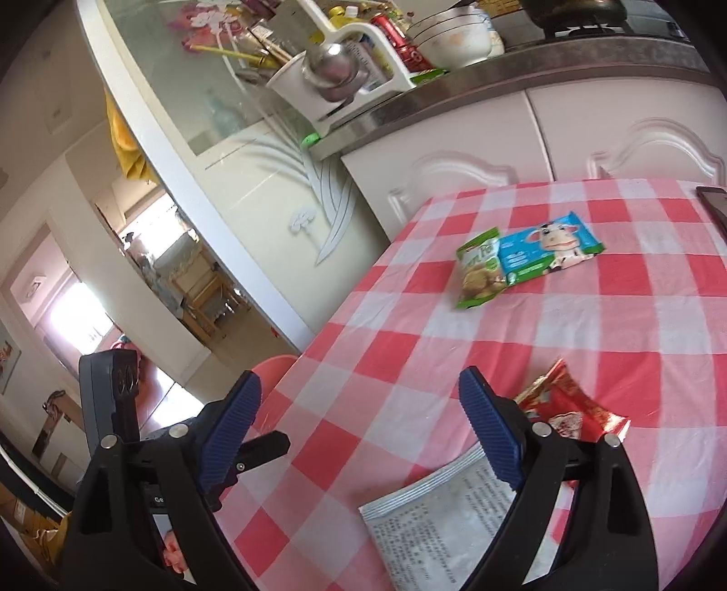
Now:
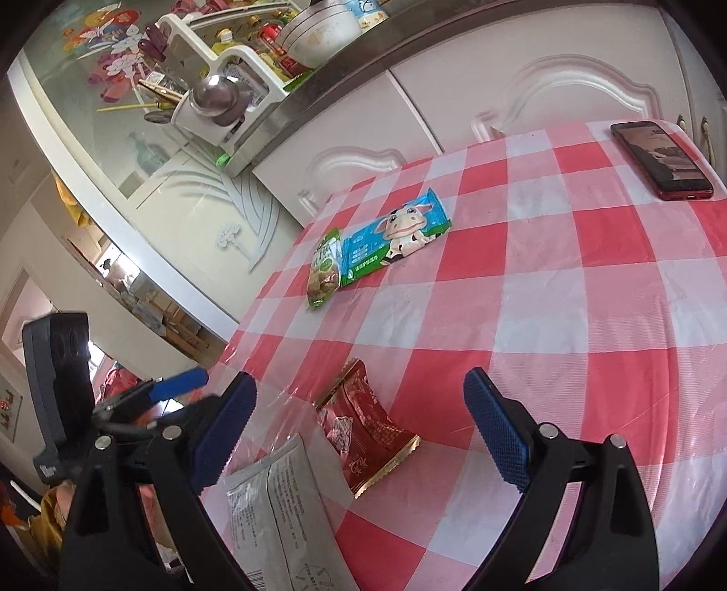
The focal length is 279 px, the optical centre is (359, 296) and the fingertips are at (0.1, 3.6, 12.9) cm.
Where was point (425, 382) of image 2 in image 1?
[618, 378]
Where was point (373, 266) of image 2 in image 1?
[535, 273]
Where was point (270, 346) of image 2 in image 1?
[401, 344]
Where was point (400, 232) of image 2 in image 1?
[559, 245]
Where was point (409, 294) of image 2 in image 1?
[579, 304]
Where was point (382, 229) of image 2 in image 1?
[535, 240]
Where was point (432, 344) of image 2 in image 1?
[615, 347]
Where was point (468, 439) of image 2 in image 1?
[657, 420]
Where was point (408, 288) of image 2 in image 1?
[576, 298]
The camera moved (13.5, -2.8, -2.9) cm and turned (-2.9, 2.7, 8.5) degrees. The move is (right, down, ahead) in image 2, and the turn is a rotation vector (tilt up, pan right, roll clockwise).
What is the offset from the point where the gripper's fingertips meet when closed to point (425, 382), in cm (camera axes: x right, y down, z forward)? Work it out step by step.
In image 1: (618, 378)
Lens distortion: too large to triangulate
Depth ≈ 15.9 cm
Right of the camera ≈ 3.9 cm
Down from the camera ≈ 5.2 cm
Offset = (right, down, depth) − fingertips = (3.9, 5.2, 15.9) − (0.1, 3.6, 12.9) = (3.8, 1.6, 3.0) cm
If I closed now, would that point be between the fingertips? no
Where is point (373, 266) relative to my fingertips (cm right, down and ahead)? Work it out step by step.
In image 1: (535, 273)
Lens distortion: too large to triangulate
Depth ≈ 25.6 cm
Right of the camera = (x − centre x) × depth / focal length = (373 − 359) × 25.6 / 279 = 1.3 cm
Down from the camera = (y − centre y) × depth / focal length = (266 − 296) × 25.6 / 279 = -2.8 cm
Offset = (right, down, depth) − fingertips = (1.3, -2.8, 25.6) − (0.1, 3.6, 12.9) = (1.2, -6.4, 12.7) cm
If I closed now, would that point be between the fingertips? no
